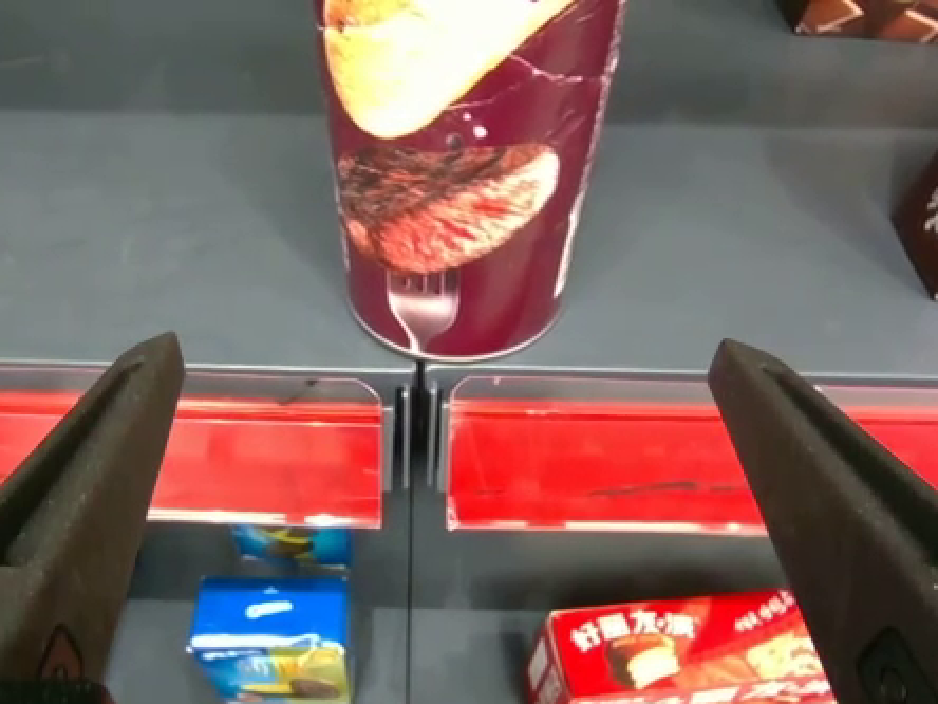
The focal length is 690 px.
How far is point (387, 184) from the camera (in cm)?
16.2
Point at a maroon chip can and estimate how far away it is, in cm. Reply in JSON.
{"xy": [470, 81], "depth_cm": 13.6}
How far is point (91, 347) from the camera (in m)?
0.201
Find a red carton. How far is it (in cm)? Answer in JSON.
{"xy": [698, 662], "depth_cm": 42.8}
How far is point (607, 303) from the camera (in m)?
0.211
